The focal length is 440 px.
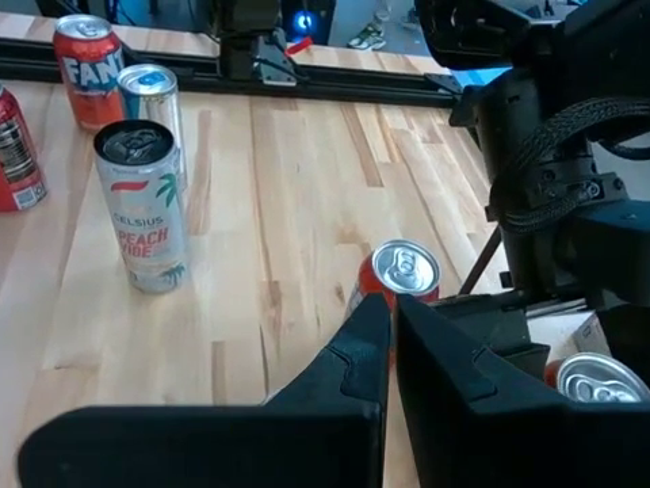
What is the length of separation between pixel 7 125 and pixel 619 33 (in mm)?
465

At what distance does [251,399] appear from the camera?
374 mm

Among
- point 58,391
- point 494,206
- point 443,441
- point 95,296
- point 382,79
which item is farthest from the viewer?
point 382,79

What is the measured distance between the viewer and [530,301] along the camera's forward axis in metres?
0.219

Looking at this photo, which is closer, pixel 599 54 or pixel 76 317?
pixel 599 54

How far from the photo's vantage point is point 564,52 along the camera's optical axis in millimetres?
203

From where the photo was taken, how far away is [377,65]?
79.7cm

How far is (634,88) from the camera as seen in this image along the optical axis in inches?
6.91

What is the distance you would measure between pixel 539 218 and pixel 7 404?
1.288 ft

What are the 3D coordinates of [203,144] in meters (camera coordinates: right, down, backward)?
(-0.156, -0.130, -0.584)

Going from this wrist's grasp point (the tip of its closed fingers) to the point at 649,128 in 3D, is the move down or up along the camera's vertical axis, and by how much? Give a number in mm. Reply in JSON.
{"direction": "up", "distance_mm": 69}

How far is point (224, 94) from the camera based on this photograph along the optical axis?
2.193 feet

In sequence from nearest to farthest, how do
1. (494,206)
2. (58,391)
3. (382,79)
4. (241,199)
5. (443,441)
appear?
(443,441)
(494,206)
(58,391)
(241,199)
(382,79)

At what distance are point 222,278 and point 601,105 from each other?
36.0 cm

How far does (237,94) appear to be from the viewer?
67.4cm

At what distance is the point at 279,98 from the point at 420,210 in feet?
0.959

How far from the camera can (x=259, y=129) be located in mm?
624

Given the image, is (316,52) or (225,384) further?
(316,52)

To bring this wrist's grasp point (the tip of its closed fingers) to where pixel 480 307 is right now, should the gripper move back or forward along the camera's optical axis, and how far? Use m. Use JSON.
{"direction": "forward", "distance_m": 0.094}

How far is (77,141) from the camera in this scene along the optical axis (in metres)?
0.551

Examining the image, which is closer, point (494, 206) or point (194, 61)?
point (494, 206)

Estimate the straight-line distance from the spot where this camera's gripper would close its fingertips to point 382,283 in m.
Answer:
0.214

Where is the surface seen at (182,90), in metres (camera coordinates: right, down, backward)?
(-0.207, -0.225, -0.655)

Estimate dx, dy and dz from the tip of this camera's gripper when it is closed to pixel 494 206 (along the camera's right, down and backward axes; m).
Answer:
(0.078, -0.039, -0.135)

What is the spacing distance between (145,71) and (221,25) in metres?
0.219

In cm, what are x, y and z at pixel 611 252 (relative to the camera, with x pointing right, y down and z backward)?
(12.3, 0.4, -17.8)

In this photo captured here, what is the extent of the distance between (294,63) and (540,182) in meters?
0.586
